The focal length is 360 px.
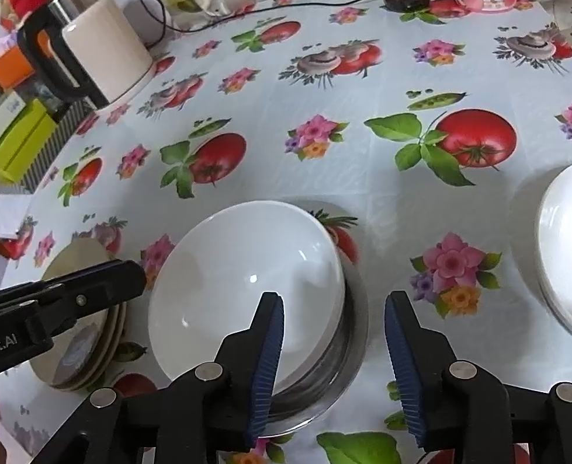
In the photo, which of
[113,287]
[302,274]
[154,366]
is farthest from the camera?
[154,366]

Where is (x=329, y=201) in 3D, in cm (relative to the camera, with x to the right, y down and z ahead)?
(3.3, -2.4, 27.5)

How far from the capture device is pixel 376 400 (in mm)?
188

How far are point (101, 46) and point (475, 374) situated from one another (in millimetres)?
621

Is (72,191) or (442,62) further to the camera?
(72,191)

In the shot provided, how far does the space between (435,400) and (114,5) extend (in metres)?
0.657

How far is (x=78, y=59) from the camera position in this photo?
1.519 ft

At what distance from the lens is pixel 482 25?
0.324 m

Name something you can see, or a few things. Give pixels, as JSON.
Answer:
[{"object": "steel bowl", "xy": [331, 366]}]

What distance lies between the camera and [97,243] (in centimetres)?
31.0

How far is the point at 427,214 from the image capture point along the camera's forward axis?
23.5 centimetres

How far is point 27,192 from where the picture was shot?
546 millimetres

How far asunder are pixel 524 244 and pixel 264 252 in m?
0.164

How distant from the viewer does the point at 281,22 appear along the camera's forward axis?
0.489 m

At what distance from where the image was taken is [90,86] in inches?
19.75

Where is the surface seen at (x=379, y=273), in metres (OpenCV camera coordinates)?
(0.061, 0.028, 0.229)

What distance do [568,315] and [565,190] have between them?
7.0 cm

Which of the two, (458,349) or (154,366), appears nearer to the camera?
(458,349)
